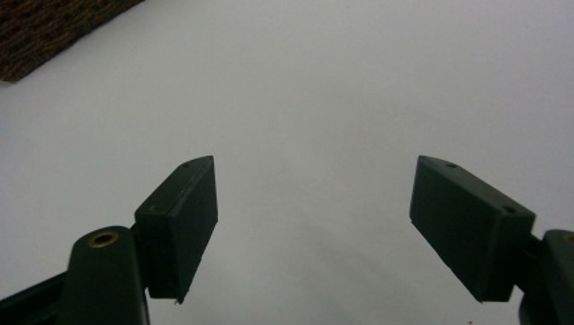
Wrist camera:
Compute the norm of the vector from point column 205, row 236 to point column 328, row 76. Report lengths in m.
0.170
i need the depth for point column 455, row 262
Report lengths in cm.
8.0
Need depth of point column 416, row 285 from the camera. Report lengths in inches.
5.7
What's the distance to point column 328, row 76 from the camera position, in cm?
22.4
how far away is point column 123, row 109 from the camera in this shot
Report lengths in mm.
238
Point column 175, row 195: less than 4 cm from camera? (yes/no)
No
